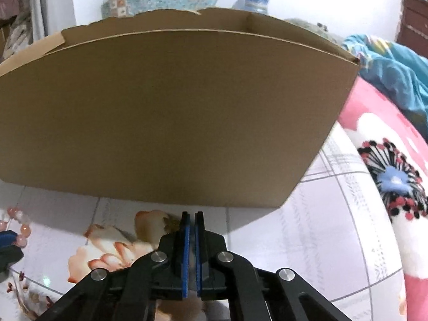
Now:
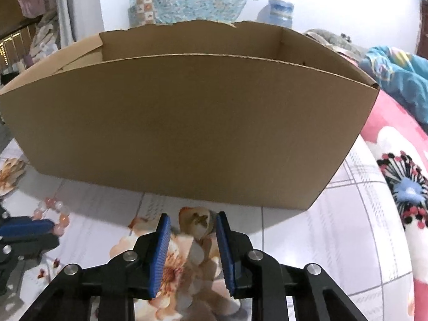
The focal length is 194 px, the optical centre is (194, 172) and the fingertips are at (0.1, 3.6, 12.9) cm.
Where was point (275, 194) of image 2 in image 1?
[244, 191]
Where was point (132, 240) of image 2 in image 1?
[89, 249]
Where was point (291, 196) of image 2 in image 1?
[261, 192]
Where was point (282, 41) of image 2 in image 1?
[249, 27]
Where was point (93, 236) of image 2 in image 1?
[52, 246]
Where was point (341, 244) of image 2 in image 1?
[319, 243]
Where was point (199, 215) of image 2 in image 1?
[157, 219]
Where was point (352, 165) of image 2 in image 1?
[330, 155]
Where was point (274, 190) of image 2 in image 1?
[243, 187]
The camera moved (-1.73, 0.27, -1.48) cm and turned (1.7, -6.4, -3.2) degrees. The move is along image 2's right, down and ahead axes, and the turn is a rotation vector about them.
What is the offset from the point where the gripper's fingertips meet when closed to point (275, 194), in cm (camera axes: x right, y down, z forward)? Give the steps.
Match in image 1: (244, 191)
Lens distortion: too large to triangulate
Estimated depth: about 13.1 cm
Right of the camera: about 5.8 cm
Down from the camera: about 1.6 cm
Offset = (right, down, depth) - fingertips = (5.8, 1.6, 13.1) - (0.1, 3.6, 12.9) = (5.7, -2.0, 0.2) cm
Between the fingers? no
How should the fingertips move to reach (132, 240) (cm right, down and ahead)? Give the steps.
Match in image 1: (89, 249)
Lens distortion: too large to triangulate
Estimated depth: about 13.5 cm
Right of the camera: about -4.7 cm
Down from the camera: about 5.2 cm
Offset = (right, down, depth) - fingertips = (-4.7, 5.2, 13.5) - (0.1, 3.6, 12.9) = (-4.8, 1.6, 0.6) cm
Between the fingers? maybe
